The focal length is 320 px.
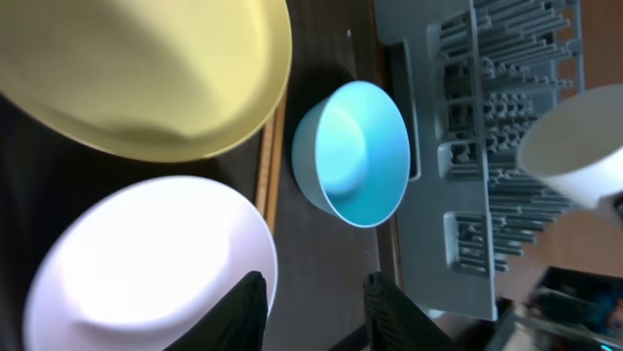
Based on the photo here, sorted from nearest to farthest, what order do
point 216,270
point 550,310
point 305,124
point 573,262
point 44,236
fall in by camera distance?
1. point 44,236
2. point 216,270
3. point 305,124
4. point 573,262
5. point 550,310

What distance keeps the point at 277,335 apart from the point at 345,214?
11.5 cm

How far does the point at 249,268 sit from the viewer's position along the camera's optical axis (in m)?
0.22

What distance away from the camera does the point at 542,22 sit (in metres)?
0.50

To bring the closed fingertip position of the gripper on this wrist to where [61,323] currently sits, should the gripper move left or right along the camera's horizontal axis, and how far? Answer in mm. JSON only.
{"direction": "left", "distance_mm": 120}

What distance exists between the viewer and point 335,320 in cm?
30.4

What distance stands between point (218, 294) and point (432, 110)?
26.4cm

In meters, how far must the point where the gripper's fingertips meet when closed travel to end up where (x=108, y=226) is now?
0.14

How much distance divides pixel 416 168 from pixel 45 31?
32.0 centimetres

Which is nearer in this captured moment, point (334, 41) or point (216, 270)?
point (216, 270)

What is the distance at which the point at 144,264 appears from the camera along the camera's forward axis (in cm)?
19.5

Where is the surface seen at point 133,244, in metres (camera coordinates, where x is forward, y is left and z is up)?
(0.191, 0.110, -0.041)

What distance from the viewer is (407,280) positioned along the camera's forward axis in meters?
0.38

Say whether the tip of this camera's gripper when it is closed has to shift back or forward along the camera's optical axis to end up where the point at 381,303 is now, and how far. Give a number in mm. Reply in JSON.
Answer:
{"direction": "back", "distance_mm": 21}

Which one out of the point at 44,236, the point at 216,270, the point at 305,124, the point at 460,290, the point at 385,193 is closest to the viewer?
the point at 44,236

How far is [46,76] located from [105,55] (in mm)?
32

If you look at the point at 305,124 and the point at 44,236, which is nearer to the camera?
the point at 44,236

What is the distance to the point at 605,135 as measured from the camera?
7.84 inches

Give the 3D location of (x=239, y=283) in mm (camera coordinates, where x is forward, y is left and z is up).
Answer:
(85, 20, -29)

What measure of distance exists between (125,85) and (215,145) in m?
0.06

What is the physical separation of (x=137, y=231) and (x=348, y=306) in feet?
0.70

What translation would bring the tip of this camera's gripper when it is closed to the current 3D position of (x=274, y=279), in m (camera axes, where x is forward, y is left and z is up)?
(0.111, 0.025, -0.033)

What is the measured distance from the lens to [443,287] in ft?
1.13

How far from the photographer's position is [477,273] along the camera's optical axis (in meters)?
0.32

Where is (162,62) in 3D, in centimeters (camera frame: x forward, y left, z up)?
(20.3, 9.8, 7.3)

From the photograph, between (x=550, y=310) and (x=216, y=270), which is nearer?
(x=216, y=270)

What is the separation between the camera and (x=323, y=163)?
29.4cm
